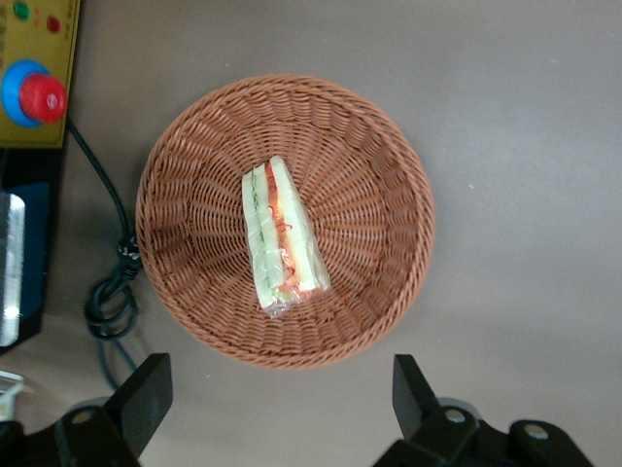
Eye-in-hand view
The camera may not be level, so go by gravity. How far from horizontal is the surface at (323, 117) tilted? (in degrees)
59
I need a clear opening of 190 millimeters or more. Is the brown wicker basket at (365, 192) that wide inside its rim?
yes
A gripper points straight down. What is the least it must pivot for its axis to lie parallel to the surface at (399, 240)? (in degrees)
30
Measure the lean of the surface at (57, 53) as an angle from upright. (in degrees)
1
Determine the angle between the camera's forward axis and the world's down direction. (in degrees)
13
